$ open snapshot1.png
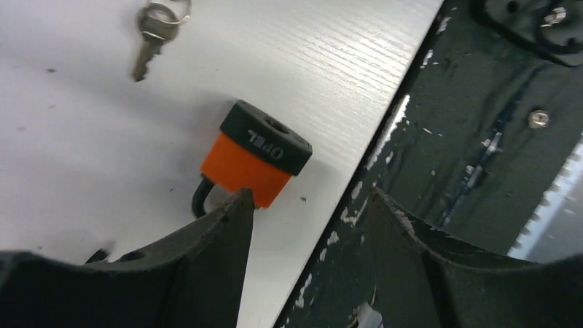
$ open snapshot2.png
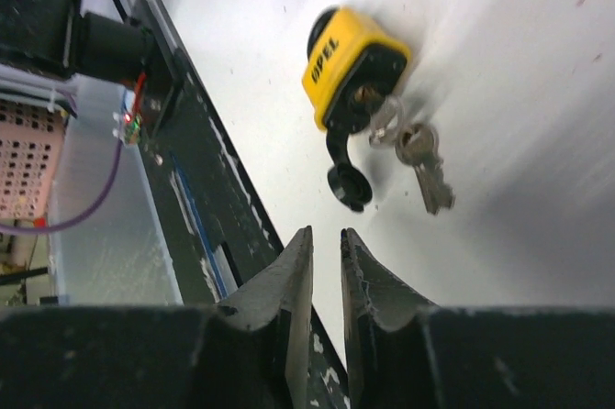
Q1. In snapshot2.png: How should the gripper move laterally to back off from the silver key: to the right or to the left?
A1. Left.

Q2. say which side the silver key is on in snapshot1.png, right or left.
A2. Left.

